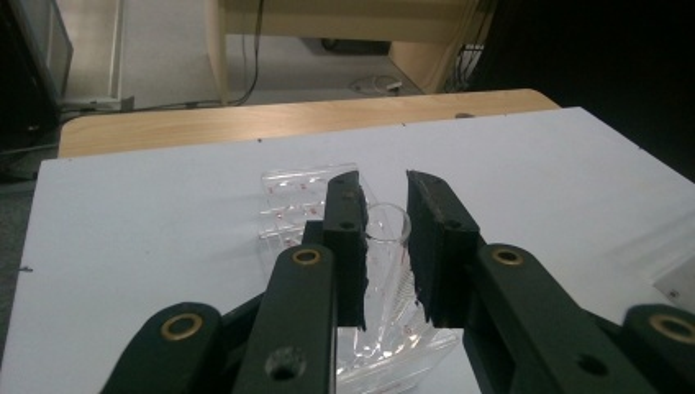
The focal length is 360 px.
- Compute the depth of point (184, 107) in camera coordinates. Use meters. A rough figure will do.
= 1.57
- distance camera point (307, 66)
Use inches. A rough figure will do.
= 81
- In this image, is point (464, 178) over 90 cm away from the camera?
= No
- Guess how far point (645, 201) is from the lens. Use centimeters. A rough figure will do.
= 47
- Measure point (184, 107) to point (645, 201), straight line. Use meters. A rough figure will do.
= 1.62
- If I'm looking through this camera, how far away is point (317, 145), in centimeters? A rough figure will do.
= 42
